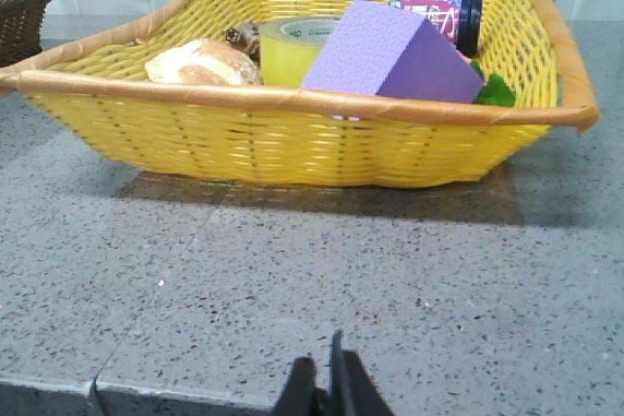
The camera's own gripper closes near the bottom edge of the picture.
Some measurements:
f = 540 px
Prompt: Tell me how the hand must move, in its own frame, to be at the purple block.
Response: Right 1.2 inches, then up 2.7 inches, then forward 6.9 inches.

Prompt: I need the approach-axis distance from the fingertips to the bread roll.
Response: 9.9 inches.

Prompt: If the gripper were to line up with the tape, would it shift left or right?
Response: Left.

